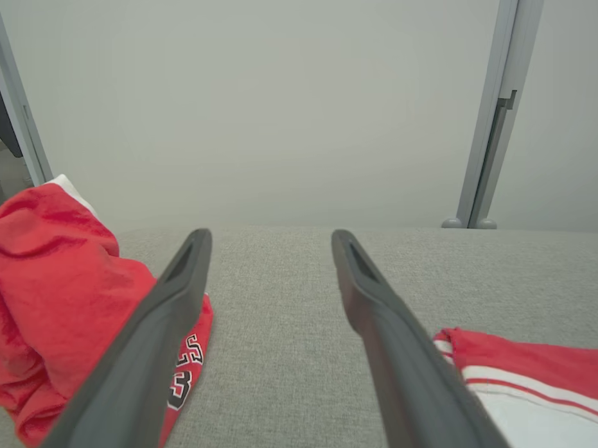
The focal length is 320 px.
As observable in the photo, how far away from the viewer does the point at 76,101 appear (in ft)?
2.11

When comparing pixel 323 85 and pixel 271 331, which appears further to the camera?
pixel 323 85

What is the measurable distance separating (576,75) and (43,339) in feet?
2.62

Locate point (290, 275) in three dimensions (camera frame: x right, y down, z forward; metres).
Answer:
(-0.008, 0.052, 0.317)

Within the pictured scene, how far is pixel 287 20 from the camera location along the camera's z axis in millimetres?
544

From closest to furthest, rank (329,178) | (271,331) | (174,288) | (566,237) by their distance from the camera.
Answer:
(174,288) → (271,331) → (566,237) → (329,178)

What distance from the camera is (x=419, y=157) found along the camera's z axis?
63.4 centimetres

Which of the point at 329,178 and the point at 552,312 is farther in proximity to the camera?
the point at 329,178

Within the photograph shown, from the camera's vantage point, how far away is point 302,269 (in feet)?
1.07

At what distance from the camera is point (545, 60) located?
0.54 m

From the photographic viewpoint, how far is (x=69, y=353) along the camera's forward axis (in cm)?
15.9

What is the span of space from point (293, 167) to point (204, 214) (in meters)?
0.25

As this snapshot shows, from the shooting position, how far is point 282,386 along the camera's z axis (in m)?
0.21

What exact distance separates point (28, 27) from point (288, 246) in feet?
2.36

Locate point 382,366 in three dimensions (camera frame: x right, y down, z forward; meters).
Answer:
(0.017, 0.030, 0.066)

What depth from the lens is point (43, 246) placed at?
7.38 inches

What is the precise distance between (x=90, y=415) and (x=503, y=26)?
709 mm

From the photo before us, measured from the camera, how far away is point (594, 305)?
263 millimetres

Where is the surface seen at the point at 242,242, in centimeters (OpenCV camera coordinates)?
(-6.9, 2.5, 38.9)

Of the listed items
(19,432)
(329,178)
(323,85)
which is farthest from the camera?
(329,178)

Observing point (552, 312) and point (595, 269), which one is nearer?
point (552, 312)

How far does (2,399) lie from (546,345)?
351 millimetres
